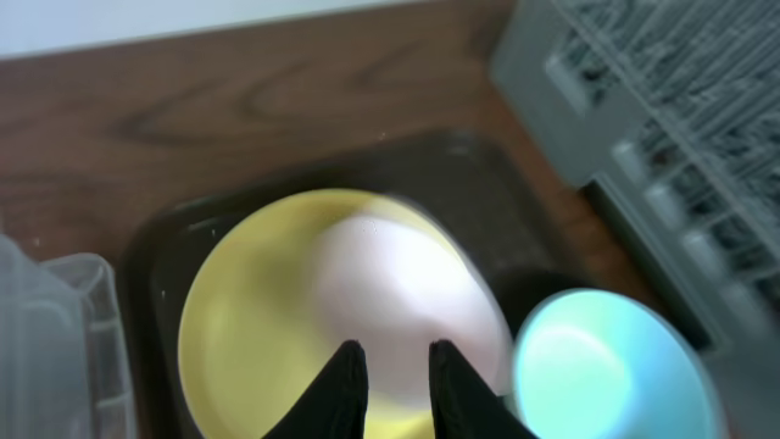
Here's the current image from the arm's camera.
How far past the fingertips, in the pointing direction, is the black tray at pixel [443, 168]?
(A) 24.9 centimetres
(B) 11.8 centimetres
(A) 24.9 centimetres
Is the black tray at pixel [443, 168] left or right of the gripper, and by how much?
(A) left by 4.2 centimetres
(B) right by 4.2 centimetres
(B) right by 4.2 centimetres
